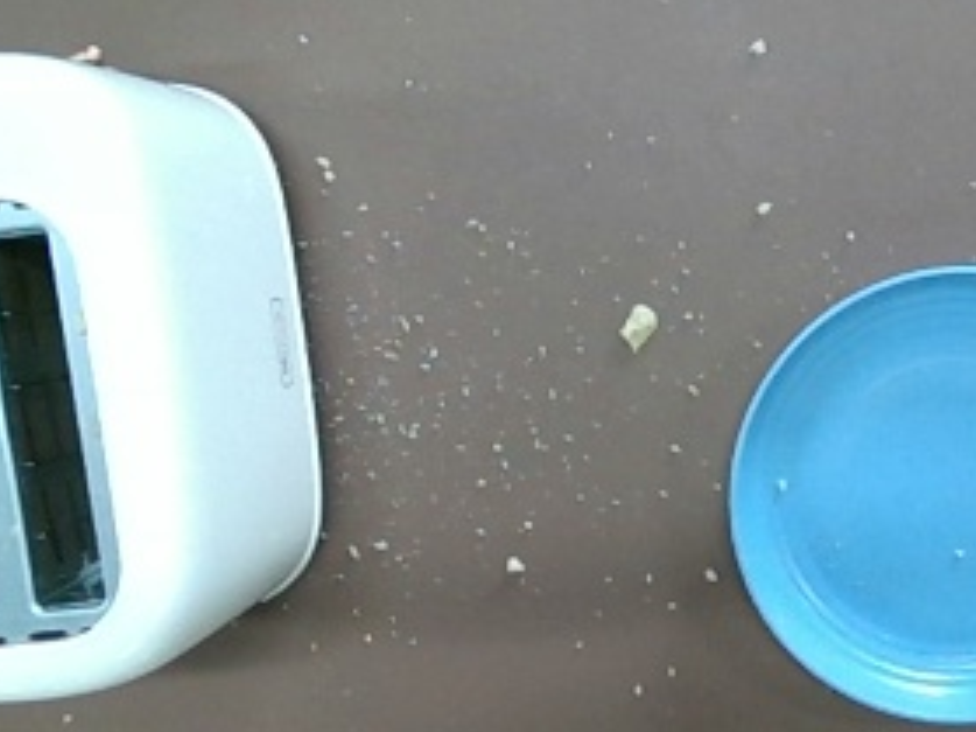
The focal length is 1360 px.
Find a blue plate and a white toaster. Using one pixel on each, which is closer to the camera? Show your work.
Blue plate: pixel (963, 464), depth ≈ 59.4 cm
White toaster: pixel (36, 260), depth ≈ 46.4 cm
Comparison: 46.4 < 59.4
Answer: white toaster
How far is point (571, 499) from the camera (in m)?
0.610
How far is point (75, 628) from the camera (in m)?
0.462
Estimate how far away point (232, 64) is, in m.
0.598
